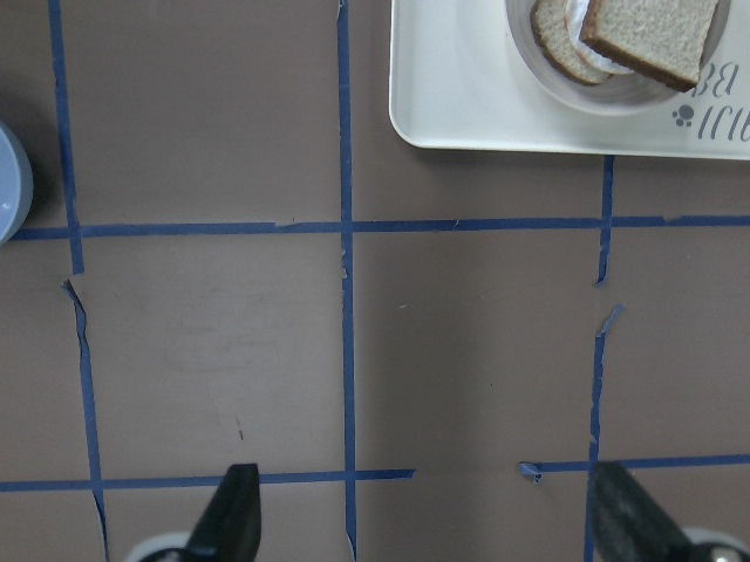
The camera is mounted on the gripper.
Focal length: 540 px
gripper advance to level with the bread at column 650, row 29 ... 30.0 cm
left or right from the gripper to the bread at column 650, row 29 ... right
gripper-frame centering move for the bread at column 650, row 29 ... 20.2 cm to the right / 22.7 cm up
